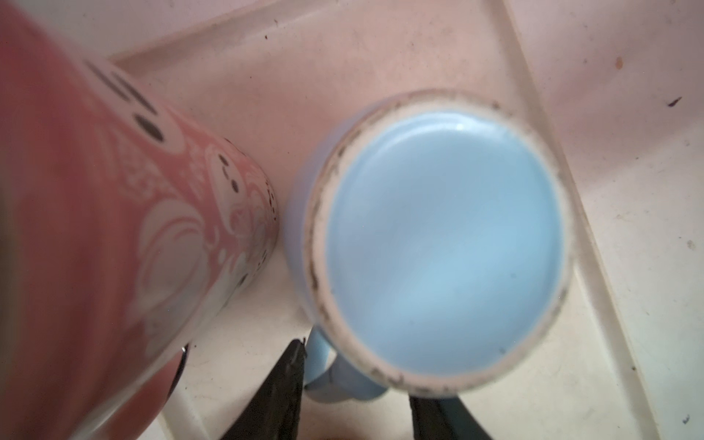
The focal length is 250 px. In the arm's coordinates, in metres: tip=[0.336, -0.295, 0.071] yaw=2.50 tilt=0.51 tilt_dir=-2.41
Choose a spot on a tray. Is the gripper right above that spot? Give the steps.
Tray: at (272, 72)
Where the gripper would land: (341, 309)
Error right in the picture ≈ -0.040 m
Error up in the picture ≈ 0.131 m
Picture right, in the arm's axes = (cos(yaw), sin(yaw)) = (cos(2.50), sin(2.50)) = (-0.801, 0.598)
Picture up, in the arm's axes = (-sin(yaw), cos(yaw)) = (-0.598, -0.801)
Move = error right × picture right + error up × picture up = -0.040 × (-0.801, 0.598) + 0.131 × (-0.598, -0.801) = (-0.046, -0.129) m
Goal = tip + move = (0.336, -0.295) + (-0.046, -0.129) = (0.290, -0.424) m
Distance to move = √((-0.046)² + (-0.129)²) = 0.137 m
Lined up (within 0.02 m)? 0.137 ≥ 0.02, so no
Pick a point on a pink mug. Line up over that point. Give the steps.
Pink mug: at (138, 208)
Where the gripper would land: (341, 309)
Error right in the picture ≈ -0.041 m
Error up in the picture ≈ 0.051 m
Picture right, in the arm's axes = (cos(yaw), sin(yaw)) = (cos(2.50), sin(2.50)) = (-0.801, 0.598)
Picture up, in the arm's axes = (-sin(yaw), cos(yaw)) = (-0.598, -0.801)
Move = error right × picture right + error up × picture up = -0.041 × (-0.801, 0.598) + 0.051 × (-0.598, -0.801) = (0.002, -0.065) m
Goal = tip + move = (0.336, -0.295) + (0.002, -0.065) = (0.338, -0.360) m
Distance to move = √(0.002² + (-0.065)²) = 0.065 m
Lined up to begin with (within 0.02 m)? 0.065 ≥ 0.02, so no
